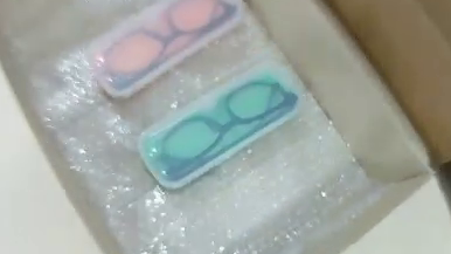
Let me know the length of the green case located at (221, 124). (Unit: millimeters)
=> 159 mm
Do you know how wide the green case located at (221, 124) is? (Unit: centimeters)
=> 6.4 cm
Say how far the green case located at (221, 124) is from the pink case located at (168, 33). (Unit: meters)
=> 0.119 m
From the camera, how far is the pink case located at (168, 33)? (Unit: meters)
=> 0.414 m
